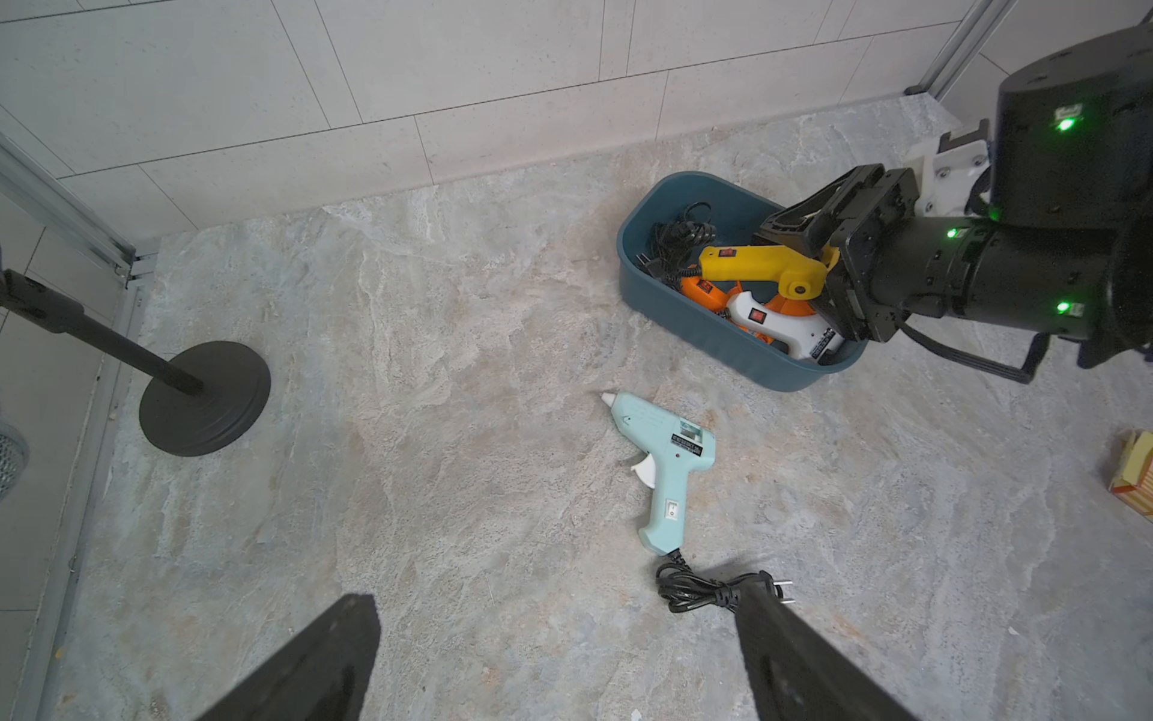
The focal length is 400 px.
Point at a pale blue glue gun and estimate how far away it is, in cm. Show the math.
Position in the image: (678, 444)
Edge pixels: (636, 473), (715, 451)
Apparent size = sqrt((715 - 636)^2 + (473 - 451)^2) = 82 px
True size ≈ 7.0 cm
Distance = focal length * true size / apparent size = 400 * 7.0 / 82 = 34.1 cm
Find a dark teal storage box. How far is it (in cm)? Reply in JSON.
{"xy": [742, 208], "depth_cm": 44.8}
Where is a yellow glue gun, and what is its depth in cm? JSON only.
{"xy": [798, 274], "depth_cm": 34.6}
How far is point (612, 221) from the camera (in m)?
0.496
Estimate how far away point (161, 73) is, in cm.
38.4
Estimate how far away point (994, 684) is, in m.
0.296
